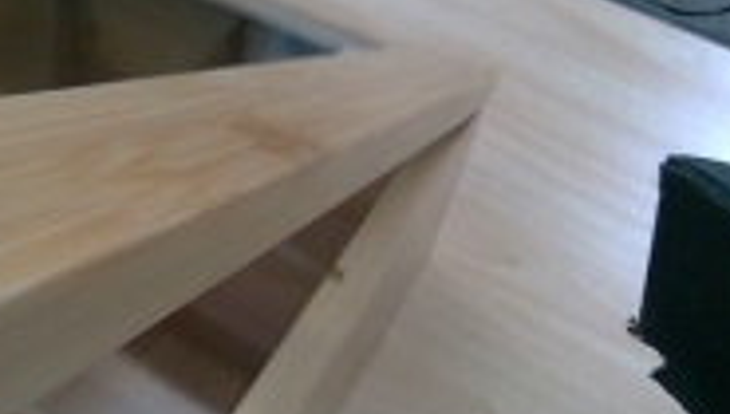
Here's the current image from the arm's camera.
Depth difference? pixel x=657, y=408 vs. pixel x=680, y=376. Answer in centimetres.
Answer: about 19.9 cm
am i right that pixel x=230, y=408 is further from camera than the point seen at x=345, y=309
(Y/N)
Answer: Y
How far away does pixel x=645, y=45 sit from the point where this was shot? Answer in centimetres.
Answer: about 42.5 cm
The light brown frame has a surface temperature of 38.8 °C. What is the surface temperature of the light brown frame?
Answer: The light brown frame's surface temperature is 38.8 °C.
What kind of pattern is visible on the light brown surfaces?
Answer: Streaky grain lines
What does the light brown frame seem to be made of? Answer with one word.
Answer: Wood
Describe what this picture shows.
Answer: A blurry close-up shows a light brown frame with a corner and slanted pieces beneath it, above a pale streaked surface, with a black object at the right edge.
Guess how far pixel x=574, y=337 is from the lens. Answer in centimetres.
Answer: about 30.8 cm
